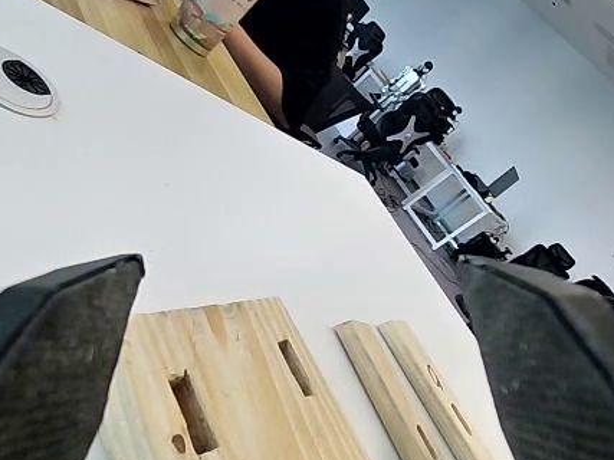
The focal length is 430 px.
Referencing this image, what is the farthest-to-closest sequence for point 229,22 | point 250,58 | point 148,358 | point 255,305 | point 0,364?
point 250,58, point 229,22, point 255,305, point 148,358, point 0,364

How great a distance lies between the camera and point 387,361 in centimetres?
37.7

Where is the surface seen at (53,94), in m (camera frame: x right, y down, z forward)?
(-0.181, -0.097, 0.304)

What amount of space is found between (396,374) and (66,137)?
0.31 meters

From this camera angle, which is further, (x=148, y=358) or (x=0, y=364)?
(x=148, y=358)

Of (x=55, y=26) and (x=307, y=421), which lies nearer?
(x=307, y=421)

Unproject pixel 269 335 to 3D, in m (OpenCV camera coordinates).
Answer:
(-0.023, 0.065, 0.266)

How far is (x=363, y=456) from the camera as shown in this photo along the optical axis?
26.5cm

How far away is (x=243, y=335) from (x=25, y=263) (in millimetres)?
118

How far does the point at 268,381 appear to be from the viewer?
240 mm

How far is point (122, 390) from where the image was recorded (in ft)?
0.60

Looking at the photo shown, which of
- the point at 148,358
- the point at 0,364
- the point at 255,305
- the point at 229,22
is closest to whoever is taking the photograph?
the point at 0,364

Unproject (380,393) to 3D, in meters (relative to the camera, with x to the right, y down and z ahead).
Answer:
(0.058, 0.129, 0.348)

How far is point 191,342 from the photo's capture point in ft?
0.71

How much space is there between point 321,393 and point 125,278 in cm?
21.0

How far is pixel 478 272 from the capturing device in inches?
3.53

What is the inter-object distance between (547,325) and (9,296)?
0.260ft

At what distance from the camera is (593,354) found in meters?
0.06

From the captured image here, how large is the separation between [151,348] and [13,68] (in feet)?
0.74

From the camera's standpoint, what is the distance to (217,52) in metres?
0.74

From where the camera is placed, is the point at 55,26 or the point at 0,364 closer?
the point at 0,364

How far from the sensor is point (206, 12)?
598mm

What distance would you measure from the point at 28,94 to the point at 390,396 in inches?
13.43
